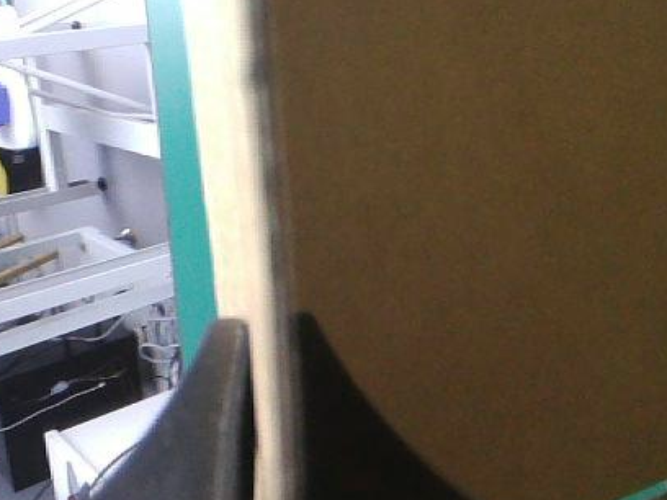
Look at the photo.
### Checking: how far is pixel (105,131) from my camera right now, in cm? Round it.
Roughly 221 cm.

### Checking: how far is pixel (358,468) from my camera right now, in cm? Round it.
Roughly 8 cm.

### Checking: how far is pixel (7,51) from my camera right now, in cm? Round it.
Roughly 175 cm.

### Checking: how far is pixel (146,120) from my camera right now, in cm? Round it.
Roughly 210 cm.

